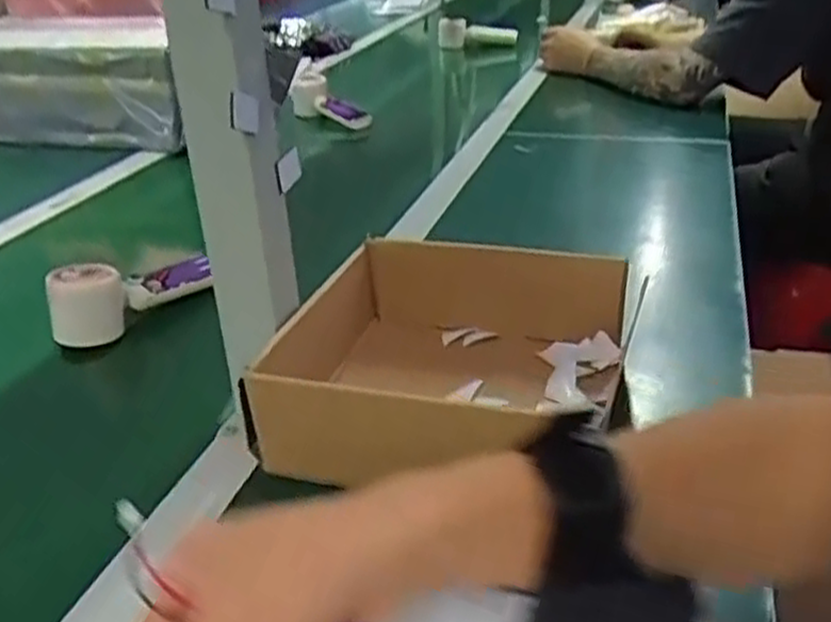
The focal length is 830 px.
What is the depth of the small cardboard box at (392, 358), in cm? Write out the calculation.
Opposite edges: (286, 325), (619, 344)
Real size ≈ 22.4 cm
Apparent size = √((619 − 286)² + (344 − 325)²) = 334 px
Depth = focal length × real size / apparent size = 830 × 22.4 / 334 = 55.7 cm
